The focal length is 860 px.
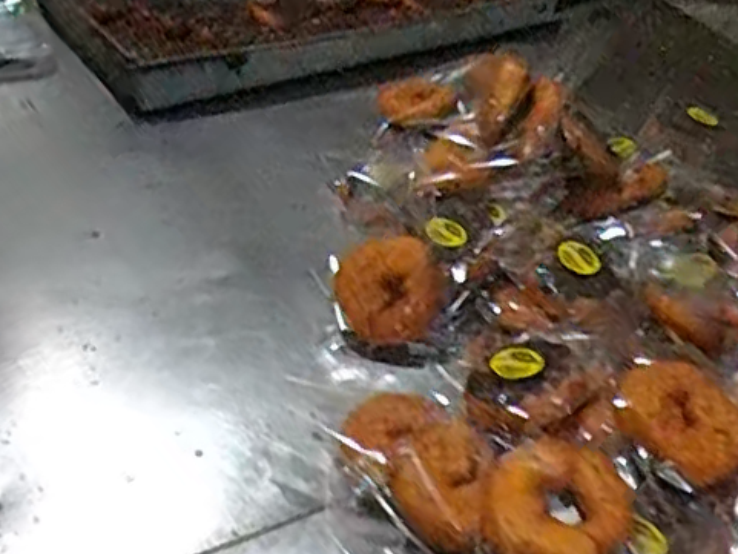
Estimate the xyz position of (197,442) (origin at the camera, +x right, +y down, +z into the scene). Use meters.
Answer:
(-0.135, 0.130, 0.692)

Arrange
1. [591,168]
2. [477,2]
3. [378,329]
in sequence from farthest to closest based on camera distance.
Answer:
1. [477,2]
2. [591,168]
3. [378,329]

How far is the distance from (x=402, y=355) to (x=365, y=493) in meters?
0.176

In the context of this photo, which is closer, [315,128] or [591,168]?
[591,168]

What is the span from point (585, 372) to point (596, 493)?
4.87 inches

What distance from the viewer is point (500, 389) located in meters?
0.659

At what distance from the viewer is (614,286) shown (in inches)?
30.34

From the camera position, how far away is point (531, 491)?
0.584m

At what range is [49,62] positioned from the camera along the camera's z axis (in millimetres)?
1122

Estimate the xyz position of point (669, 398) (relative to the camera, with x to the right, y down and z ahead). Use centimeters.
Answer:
(23.0, 9.3, 65.0)

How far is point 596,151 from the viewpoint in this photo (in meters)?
0.880

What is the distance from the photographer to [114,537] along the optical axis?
25.39 inches

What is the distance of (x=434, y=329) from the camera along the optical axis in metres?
0.786

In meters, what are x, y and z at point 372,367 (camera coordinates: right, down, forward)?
(0.003, 0.081, 0.778)

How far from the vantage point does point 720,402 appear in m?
0.649

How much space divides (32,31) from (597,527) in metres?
0.914

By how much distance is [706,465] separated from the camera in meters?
0.607

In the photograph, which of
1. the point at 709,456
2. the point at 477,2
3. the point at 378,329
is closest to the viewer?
the point at 709,456

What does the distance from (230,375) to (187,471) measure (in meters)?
0.095

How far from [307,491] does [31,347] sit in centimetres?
30.7

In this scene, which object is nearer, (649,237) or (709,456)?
(709,456)

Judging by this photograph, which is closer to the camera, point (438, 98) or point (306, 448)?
point (306, 448)

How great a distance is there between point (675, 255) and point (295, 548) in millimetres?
492
